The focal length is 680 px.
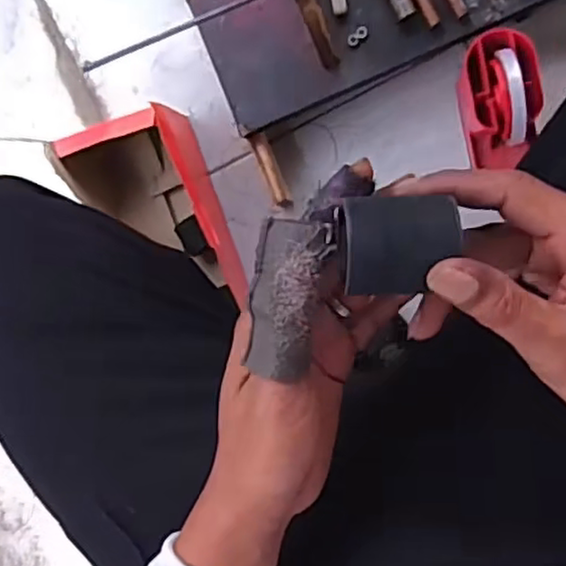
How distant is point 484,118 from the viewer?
0.654 metres

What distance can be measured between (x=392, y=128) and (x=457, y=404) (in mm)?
335

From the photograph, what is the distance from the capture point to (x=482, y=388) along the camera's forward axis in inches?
19.94

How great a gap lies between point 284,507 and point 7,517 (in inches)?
24.81

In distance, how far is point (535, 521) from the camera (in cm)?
47.7

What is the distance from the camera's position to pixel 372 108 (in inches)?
28.65

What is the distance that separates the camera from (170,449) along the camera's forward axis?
1.634ft

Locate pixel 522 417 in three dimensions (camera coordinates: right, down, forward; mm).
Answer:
(177, 100, 495)

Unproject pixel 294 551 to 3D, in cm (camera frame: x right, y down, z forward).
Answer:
(0.7, 16.0, 40.0)

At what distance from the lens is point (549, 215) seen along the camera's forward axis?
0.969 feet

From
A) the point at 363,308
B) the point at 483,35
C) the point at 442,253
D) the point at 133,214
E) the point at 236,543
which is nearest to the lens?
the point at 442,253

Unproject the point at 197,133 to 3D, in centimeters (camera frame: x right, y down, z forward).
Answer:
(-9.7, -17.0, 77.9)

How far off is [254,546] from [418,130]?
1.654 ft

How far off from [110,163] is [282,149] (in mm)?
186

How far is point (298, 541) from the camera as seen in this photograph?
0.402m

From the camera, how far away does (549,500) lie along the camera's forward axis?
1.569ft

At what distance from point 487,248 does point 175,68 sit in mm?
563

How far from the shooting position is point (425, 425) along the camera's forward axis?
1.702ft

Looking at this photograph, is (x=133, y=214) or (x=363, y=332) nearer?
(x=363, y=332)

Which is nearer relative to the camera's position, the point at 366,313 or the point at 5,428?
the point at 366,313

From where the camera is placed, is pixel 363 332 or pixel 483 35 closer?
pixel 363 332

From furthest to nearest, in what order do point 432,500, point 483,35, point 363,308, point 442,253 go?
point 483,35, point 432,500, point 363,308, point 442,253

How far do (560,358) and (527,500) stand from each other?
0.773 feet
